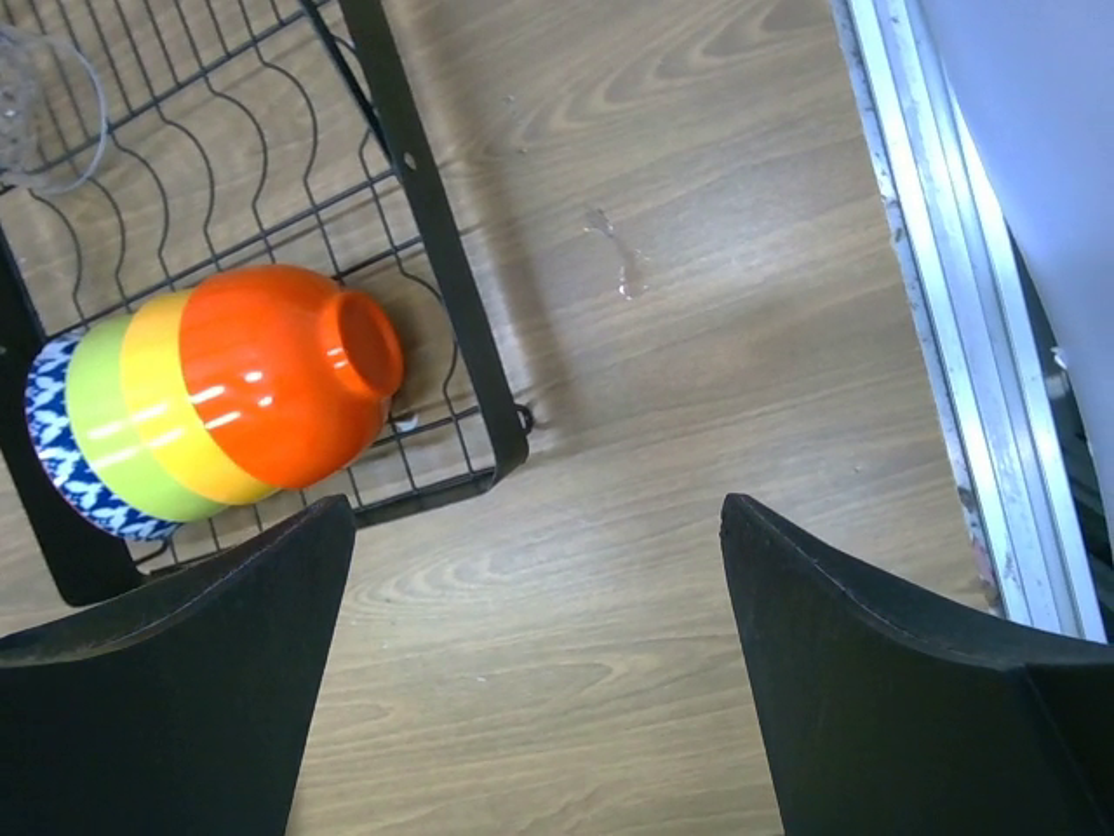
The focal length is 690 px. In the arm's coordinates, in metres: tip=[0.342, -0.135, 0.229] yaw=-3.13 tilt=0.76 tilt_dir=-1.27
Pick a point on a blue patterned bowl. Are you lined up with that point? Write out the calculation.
Blue patterned bowl: pixel (67, 469)
Spot straight below the gripper: (659, 397)
Error right in the picture ≈ -0.254 m
Error up in the picture ≈ -0.024 m
Picture right, in the arm's axes = (cos(yaw), sin(yaw)) = (cos(-3.13), sin(-3.13)) = (-1.000, -0.012)
Picture up, in the arm's axes = (-sin(yaw), cos(yaw)) = (0.012, -1.000)
Move = error right × picture right + error up × picture up = -0.254 × (-1.000, -0.012) + (-0.024) × (0.012, -1.000) = (0.254, 0.027) m
Goal = tip + move = (0.342, -0.135) + (0.254, 0.027) = (0.596, -0.108) m
Length of the move = √(0.254² + 0.027²) = 0.255 m
Lined up (within 0.02 m)? 0.255 ≥ 0.02, so no
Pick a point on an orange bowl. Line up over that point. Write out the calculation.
Orange bowl: pixel (291, 357)
Spot straight below the gripper: (659, 397)
Error right in the picture ≈ -0.145 m
Error up in the picture ≈ 0.026 m
Picture right, in the arm's axes = (cos(yaw), sin(yaw)) = (cos(-3.13), sin(-3.13)) = (-1.000, -0.012)
Picture up, in the arm's axes = (-sin(yaw), cos(yaw)) = (0.012, -1.000)
Move = error right × picture right + error up × picture up = -0.145 × (-1.000, -0.012) + 0.026 × (0.012, -1.000) = (0.145, -0.024) m
Goal = tip + move = (0.342, -0.135) + (0.145, -0.024) = (0.487, -0.159) m
Length of the move = √(0.145² + (-0.024)²) = 0.147 m
Lined up before the move (within 0.02 m)? 0.147 ≥ 0.02, so no
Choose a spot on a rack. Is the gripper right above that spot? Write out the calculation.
Rack: pixel (253, 152)
Spot straight below the gripper: (659, 397)
Error right in the picture ≈ -0.230 m
Error up in the picture ≈ 0.137 m
Picture right, in the arm's axes = (cos(yaw), sin(yaw)) = (cos(-3.13), sin(-3.13)) = (-1.000, -0.012)
Picture up, in the arm's axes = (-sin(yaw), cos(yaw)) = (0.012, -1.000)
Move = error right × picture right + error up × picture up = -0.230 × (-1.000, -0.012) + 0.137 × (0.012, -1.000) = (0.232, -0.134) m
Goal = tip + move = (0.342, -0.135) + (0.232, -0.134) = (0.574, -0.269) m
Length of the move = √(0.232² + (-0.134)²) = 0.268 m
Lined up (within 0.02 m)? 0.268 ≥ 0.02, so no
